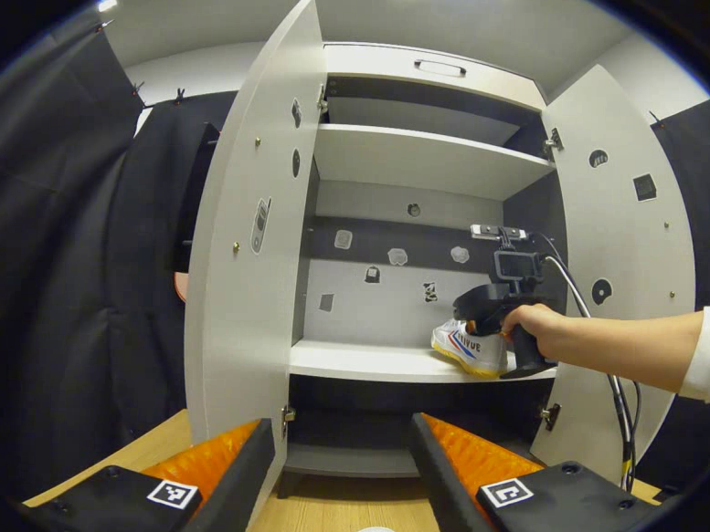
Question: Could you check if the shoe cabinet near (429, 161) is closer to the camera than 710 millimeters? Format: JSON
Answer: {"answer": true}

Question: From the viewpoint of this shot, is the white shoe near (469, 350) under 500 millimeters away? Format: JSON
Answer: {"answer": true}

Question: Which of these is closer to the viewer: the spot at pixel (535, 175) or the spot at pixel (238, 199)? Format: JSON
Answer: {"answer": "spot at pixel (238, 199)"}

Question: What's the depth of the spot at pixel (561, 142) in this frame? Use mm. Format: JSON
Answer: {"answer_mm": 424}

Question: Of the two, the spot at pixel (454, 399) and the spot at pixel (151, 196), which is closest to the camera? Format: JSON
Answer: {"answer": "spot at pixel (454, 399)"}

